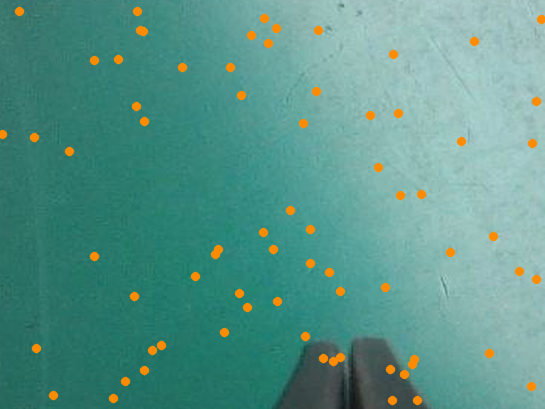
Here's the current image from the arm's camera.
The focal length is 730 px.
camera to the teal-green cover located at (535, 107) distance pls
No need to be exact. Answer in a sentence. It's about 12 inches away.
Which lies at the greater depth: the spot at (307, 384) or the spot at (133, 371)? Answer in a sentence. That's the spot at (133, 371).
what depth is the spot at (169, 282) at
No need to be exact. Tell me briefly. About 13 inches.
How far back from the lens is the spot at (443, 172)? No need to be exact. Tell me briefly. Approximately 12 inches.
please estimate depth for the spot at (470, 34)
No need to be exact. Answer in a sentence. The camera is 13 inches from the spot at (470, 34).
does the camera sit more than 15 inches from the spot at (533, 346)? No
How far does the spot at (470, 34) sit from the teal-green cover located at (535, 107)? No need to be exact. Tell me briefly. About 2 inches apart.
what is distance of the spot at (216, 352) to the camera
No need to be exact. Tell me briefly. 13 inches or so.
